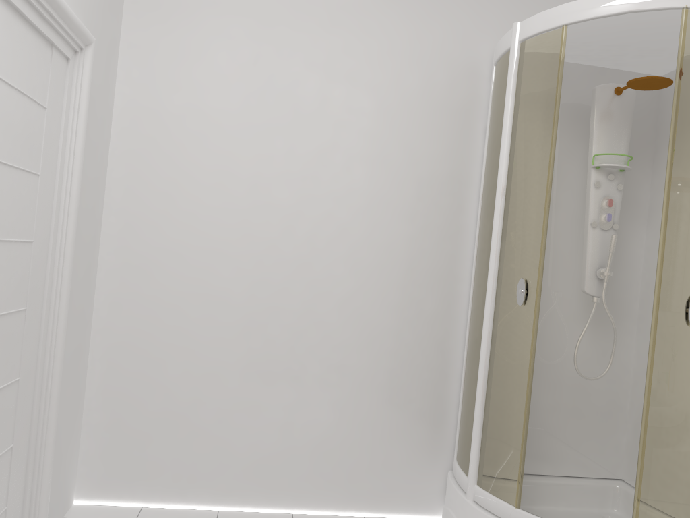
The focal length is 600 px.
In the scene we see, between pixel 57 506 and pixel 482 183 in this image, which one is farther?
pixel 482 183

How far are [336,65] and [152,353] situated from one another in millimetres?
1544

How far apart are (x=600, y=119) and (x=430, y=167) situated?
0.78 m

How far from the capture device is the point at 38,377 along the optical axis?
2.00 metres

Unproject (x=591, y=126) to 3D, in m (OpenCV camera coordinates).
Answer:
(1.12, -0.60, 2.71)

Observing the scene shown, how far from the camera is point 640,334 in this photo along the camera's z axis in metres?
2.89

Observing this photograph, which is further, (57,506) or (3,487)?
(57,506)

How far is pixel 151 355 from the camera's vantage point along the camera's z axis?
265 centimetres

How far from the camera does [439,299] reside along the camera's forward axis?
282cm

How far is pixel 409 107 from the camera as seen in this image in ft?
9.16

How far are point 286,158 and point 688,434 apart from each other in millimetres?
1901

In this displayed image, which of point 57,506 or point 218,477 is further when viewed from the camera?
point 218,477

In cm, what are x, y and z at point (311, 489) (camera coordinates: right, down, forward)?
(-15, 106, 275)

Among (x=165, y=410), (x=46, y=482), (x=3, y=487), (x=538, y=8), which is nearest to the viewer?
(x=3, y=487)

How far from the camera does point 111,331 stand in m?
2.63

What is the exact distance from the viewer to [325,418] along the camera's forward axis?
276 centimetres

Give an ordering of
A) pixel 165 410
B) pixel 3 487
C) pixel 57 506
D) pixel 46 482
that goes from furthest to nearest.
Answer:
pixel 165 410, pixel 57 506, pixel 46 482, pixel 3 487

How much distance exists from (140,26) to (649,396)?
2516 millimetres

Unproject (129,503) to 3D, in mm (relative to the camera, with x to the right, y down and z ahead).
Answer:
(-954, 1083, 2648)

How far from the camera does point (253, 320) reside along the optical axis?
107 inches

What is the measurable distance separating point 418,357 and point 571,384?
765 mm

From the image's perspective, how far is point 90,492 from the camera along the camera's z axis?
2.63 m

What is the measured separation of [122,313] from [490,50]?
2.09 meters
